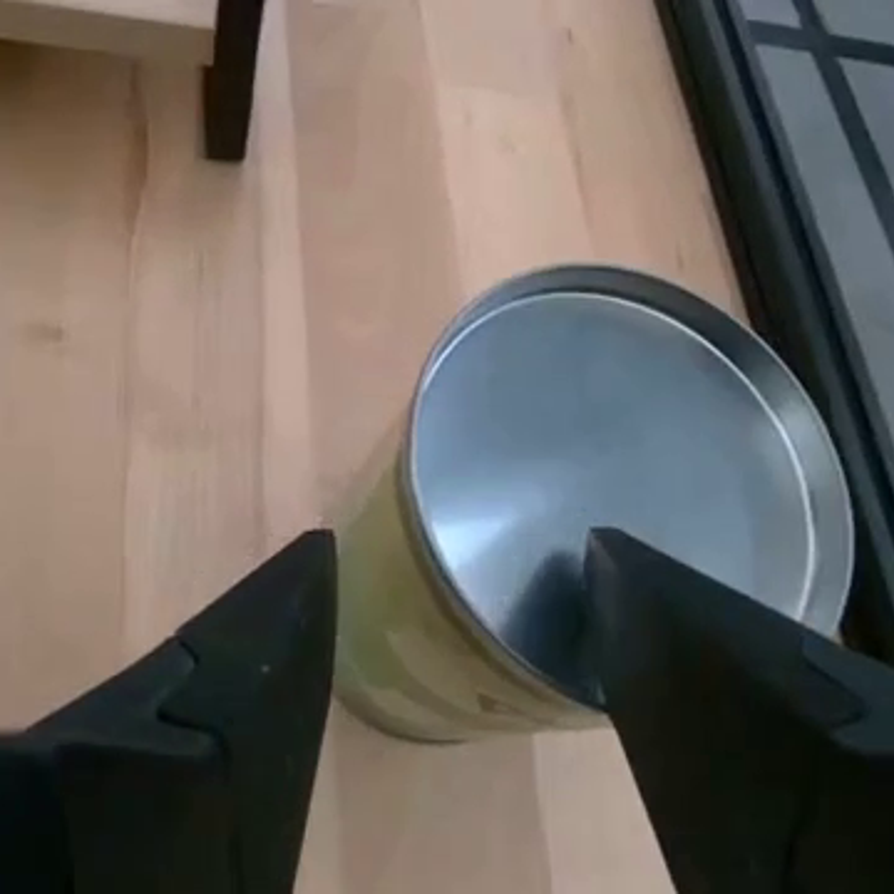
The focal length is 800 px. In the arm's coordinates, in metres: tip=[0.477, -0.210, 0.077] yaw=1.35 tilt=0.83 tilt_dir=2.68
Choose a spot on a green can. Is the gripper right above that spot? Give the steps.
Green can: pixel (592, 507)
Spot straight below the gripper: (472, 583)
Gap right in the image ~ 0.016 m
Gap up in the image ~ 0.011 m
Image right, in the arm's axes = (cos(yaw), sin(yaw)) = (cos(1.35), sin(1.35)) = (0.219, 0.976)
Image up, in the arm's axes = (-sin(yaw), cos(yaw)) = (-0.976, 0.219)
Move = gap right * image right + gap up * image up = 0.016 * (0.219, 0.976) + 0.011 * (-0.976, 0.219) = (-0.007, 0.018) m
New position = tip + move = (0.477, -0.210) + (-0.007, 0.018) = (0.470, -0.192) m
Length of the move = sqrt((-0.007)**2 + 0.018**2) = 0.019 m
Lined up (within 0.02 m)? 0.019 < 0.02, so yes
